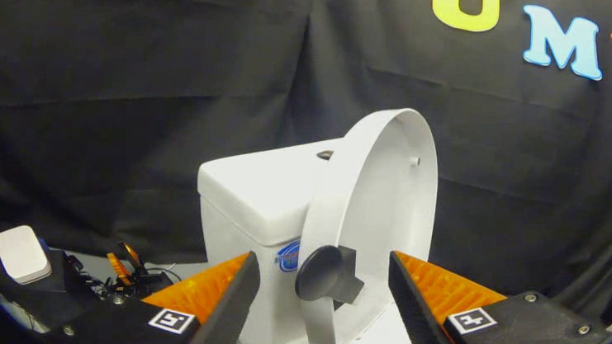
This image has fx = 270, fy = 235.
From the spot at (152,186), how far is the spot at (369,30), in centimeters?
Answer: Roughly 107.3 centimeters in a straight line.
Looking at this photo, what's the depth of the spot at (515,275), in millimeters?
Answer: Maybe 855 millimeters.
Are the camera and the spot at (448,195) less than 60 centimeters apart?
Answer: no
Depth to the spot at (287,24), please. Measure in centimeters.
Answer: 92.4 centimeters from the camera.
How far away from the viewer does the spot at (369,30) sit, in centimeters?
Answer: Estimated at 96.0 centimeters.
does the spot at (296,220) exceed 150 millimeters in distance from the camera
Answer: yes
